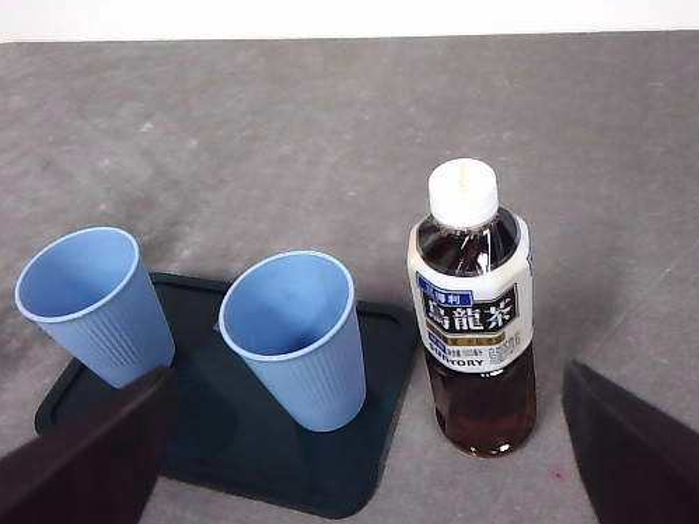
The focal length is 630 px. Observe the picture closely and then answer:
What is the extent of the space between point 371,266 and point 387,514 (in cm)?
20.1

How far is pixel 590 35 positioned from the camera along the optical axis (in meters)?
0.688

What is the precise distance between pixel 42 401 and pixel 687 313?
480 mm

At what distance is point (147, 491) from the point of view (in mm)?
113

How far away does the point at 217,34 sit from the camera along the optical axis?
83.6 cm

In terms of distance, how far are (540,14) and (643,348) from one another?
43.1cm

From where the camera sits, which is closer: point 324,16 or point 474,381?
point 474,381

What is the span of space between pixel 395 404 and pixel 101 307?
0.203 metres

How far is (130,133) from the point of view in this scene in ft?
2.378

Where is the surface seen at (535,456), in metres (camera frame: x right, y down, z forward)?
(0.117, 0.121, 0.400)

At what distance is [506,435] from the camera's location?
1.278 feet

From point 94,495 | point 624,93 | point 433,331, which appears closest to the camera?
point 94,495

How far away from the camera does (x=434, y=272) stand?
0.291m

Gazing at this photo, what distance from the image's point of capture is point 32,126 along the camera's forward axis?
2.544 ft

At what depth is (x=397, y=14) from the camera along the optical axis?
2.449 feet

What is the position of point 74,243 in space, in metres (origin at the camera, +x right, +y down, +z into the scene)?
(-0.195, -0.014, 0.457)

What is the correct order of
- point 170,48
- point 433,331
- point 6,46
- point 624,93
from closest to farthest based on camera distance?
point 433,331 < point 624,93 < point 170,48 < point 6,46

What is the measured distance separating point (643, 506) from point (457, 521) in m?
0.315

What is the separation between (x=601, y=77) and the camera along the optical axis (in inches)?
25.05

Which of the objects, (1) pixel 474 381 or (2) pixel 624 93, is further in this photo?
(2) pixel 624 93

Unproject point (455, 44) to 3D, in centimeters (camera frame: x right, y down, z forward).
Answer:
(12.5, -25.6, 72.9)

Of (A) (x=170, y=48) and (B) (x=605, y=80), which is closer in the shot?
(B) (x=605, y=80)

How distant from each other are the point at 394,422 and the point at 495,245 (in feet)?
0.624
